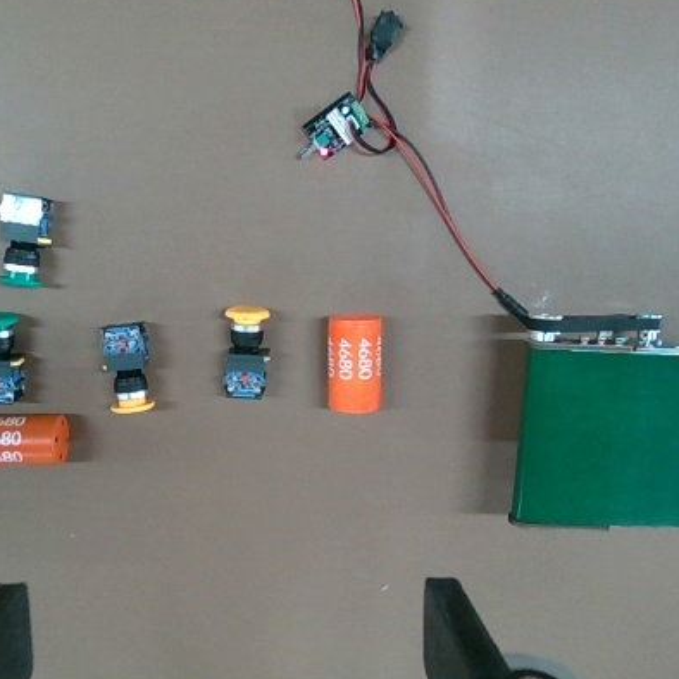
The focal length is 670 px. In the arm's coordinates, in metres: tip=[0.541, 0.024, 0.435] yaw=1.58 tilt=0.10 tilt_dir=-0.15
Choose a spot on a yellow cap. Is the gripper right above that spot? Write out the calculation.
Yellow cap: at (243, 316)
Spot straight below the gripper: (270, 319)
Gap right in the image ≈ -0.023 m
Gap up in the image ≈ 0.008 m
Image right, in the arm's axes = (cos(yaw), sin(yaw)) = (cos(1.58), sin(1.58)) = (-0.009, 1.000)
Image up, in the arm's axes = (-sin(yaw), cos(yaw)) = (-1.000, -0.009)
Move = gap right · image right + gap up · image up = -0.023 · (-0.009, 1.000) + 0.008 · (-1.000, -0.009) = (-0.008, -0.023) m
Target = tip + move = (0.541, 0.024) + (-0.008, -0.023) = (0.533, 0.001) m
Distance to move = √((-0.008)² + (-0.023)²) = 0.024 m
Lined up (within 0.02 m)? 0.024 ≥ 0.02, so no
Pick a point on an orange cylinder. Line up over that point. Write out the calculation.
Orange cylinder: at (355, 335)
Spot straight below the gripper: (270, 319)
Gap right in the image ≈ 0.072 m
Gap up in the image ≈ -0.008 m
Image right, in the arm's axes = (cos(yaw), sin(yaw)) = (cos(1.58), sin(1.58)) = (-0.009, 1.000)
Image up, in the arm's axes = (-sin(yaw), cos(yaw)) = (-1.000, -0.009)
Move = gap right · image right + gap up · image up = 0.072 · (-0.009, 1.000) + (-0.008) · (-1.000, -0.009) = (0.007, 0.072) m
Target = tip + move = (0.541, 0.024) + (0.007, 0.072) = (0.548, 0.096) m
Distance to move = √(0.007² + 0.072²) = 0.072 m
Lined up before the move (within 0.02 m)? 0.072 ≥ 0.02, so no
